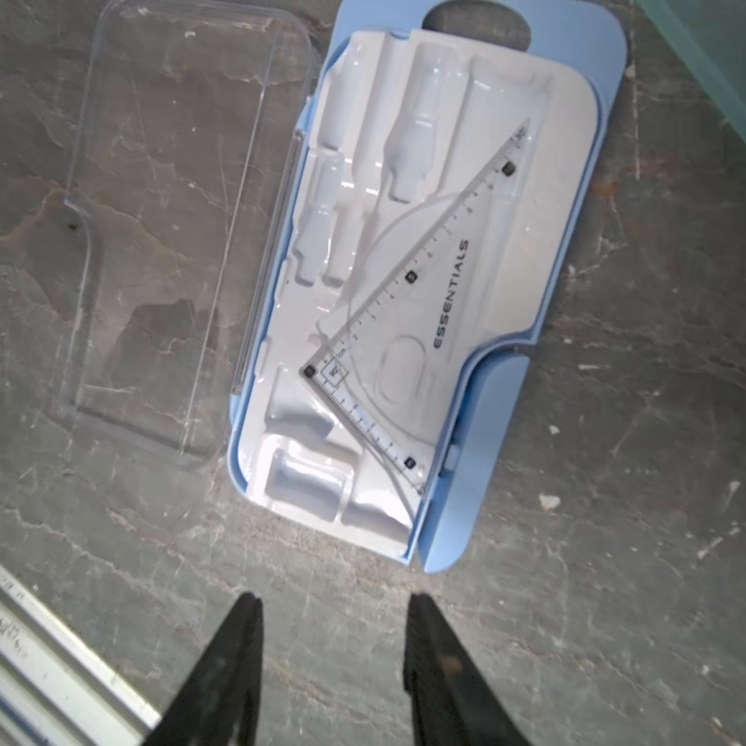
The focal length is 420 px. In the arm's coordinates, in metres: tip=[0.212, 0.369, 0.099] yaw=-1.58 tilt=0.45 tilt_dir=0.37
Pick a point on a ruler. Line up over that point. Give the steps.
Ruler: at (396, 350)
Where the gripper would land: (374, 502)
Gap right in the image ≈ 0.007 m
Gap up in the image ≈ 0.056 m
Image right, in the arm's axes = (cos(yaw), sin(yaw)) = (cos(-1.58), sin(-1.58)) = (-0.009, -1.000)
Image up, in the arm's axes = (-sin(yaw), cos(yaw)) = (1.000, -0.009)
Move = gap right * image right + gap up * image up = 0.007 * (-0.009, -1.000) + 0.056 * (1.000, -0.009) = (0.056, -0.008) m
New position = tip + move = (0.212, 0.369) + (0.056, -0.008) = (0.268, 0.361) m
Length of the move = sqrt(0.056^2 + (-0.008)^2) = 0.057 m
Lined up before the move (within 0.02 m)? 0.057 >= 0.02, so no
